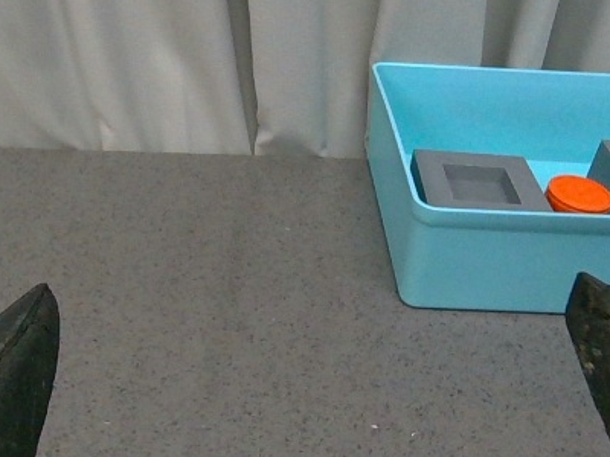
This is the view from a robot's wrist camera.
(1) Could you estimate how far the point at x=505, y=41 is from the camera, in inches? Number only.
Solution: 24.2
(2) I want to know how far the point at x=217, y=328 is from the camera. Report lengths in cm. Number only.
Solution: 45.0
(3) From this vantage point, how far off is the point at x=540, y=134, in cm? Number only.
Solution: 65.5
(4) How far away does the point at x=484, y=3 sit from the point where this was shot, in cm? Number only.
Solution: 56.3
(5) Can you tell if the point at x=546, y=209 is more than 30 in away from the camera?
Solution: nope
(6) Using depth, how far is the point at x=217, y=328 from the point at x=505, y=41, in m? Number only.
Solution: 0.405
